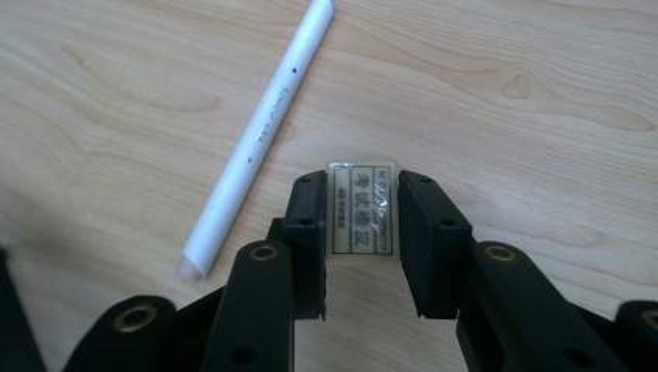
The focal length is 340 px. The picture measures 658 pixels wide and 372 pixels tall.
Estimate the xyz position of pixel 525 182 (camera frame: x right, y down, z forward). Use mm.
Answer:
(83, -1, 141)

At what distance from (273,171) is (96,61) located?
0.387 ft

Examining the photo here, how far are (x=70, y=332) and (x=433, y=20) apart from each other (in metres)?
0.215

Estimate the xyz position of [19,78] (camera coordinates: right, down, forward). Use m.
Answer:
(-0.162, -0.056, 0.176)

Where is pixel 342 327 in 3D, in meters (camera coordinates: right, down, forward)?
(0.005, 0.054, 0.127)

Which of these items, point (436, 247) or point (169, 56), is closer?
point (436, 247)

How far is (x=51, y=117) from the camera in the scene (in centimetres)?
16.7

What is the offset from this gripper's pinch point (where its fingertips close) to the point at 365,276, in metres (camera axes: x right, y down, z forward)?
(0.006, 0.029, 0.020)

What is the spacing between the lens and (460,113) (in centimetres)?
15.4

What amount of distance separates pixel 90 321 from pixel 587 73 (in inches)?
9.53

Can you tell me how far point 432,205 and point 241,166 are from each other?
8.5cm

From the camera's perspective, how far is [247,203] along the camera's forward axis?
0.146m

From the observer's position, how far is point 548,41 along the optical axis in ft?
0.538

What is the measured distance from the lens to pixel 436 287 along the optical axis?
0.255ft

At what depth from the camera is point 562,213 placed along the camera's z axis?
13.6 cm

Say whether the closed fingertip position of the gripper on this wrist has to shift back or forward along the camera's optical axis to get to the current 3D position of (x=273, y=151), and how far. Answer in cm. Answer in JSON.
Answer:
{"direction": "forward", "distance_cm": 4.1}

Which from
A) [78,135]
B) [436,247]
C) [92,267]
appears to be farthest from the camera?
[78,135]

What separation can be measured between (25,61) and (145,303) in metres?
0.197

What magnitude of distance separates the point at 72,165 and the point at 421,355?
17.4cm

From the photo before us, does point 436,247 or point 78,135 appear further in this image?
point 78,135

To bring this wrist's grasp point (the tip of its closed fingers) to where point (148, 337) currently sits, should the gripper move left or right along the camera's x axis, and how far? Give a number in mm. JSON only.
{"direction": "left", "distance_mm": 38}

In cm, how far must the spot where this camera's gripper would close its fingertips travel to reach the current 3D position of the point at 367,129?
5.3

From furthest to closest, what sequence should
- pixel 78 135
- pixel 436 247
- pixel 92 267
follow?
pixel 78 135 > pixel 92 267 > pixel 436 247

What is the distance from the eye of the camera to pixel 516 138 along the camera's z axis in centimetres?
14.8

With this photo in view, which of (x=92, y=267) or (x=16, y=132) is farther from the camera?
(x=16, y=132)

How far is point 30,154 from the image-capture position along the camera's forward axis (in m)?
0.160

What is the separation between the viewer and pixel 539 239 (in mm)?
133
